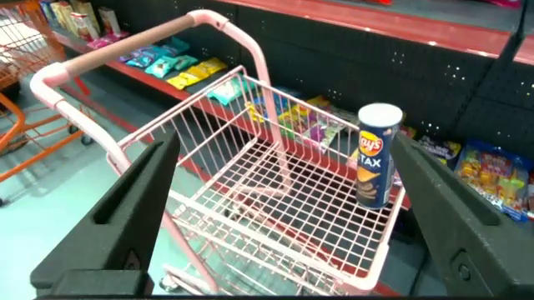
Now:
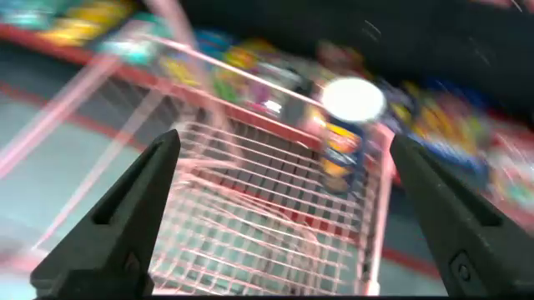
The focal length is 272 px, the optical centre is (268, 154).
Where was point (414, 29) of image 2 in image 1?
[452, 95]
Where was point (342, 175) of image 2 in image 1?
[370, 179]
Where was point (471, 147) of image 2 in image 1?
[508, 196]
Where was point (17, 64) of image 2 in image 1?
[131, 105]
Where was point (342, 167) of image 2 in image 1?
[370, 171]
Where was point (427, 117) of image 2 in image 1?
[465, 168]
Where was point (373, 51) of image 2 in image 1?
[416, 111]
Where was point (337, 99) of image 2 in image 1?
[369, 112]
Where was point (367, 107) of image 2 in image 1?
[390, 119]
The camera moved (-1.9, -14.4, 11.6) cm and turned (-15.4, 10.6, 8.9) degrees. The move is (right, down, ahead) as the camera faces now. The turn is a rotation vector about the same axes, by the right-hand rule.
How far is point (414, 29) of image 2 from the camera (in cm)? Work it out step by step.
Match in image 1: (452, 95)
Lens distortion: small
With the camera's turn undone = (452, 95) rotated by (15.4, -10.6, -8.9) degrees = (385, -3)
Shift in y = -3 - 29 = -32 px
Pixels from centre = -3 - 154 = -157 px
Depth = (focal length * move down - pixels from centre * move ahead) / shift = (272 * (-14.4) - (-157) * 11.6) / (-32) = (-3916.8 - (-1821.2)) / (-32) = -2095.6 / (-32) = 65.5 cm
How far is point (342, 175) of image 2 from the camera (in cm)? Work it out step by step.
Match in image 1: (370, 179)
Lens distortion: small
With the camera's turn undone = (370, 179) rotated by (15.4, -10.6, -8.9) degrees = (314, 94)
Shift in y = 94 - 175 = -81 px
Pixels from centre = 94 - 154 = -60 px
Depth = (focal length * move down - pixels from centre * move ahead) / shift = (272 * (-14.4) - (-60) * 11.6) / (-81) = (-3916.8 - (-696)) / (-81) = -3220.8 / (-81) = 39.8 cm
